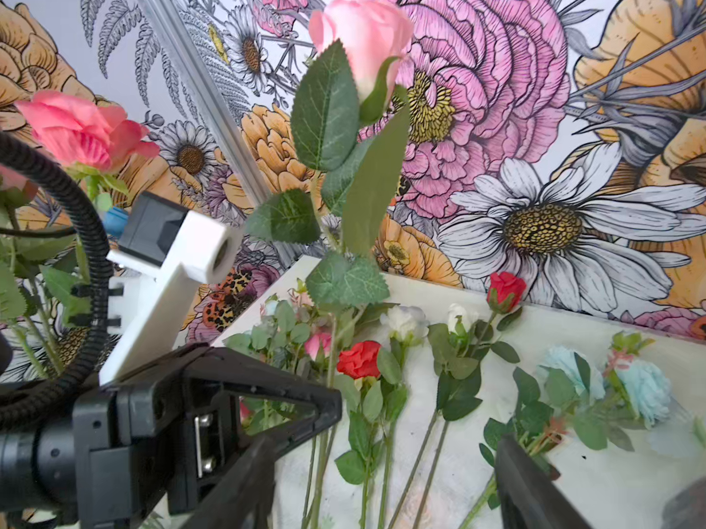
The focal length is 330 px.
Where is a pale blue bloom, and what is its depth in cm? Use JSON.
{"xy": [643, 380], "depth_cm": 34.7}
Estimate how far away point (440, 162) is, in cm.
49.3
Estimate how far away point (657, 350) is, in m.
0.422
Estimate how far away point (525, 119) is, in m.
0.393
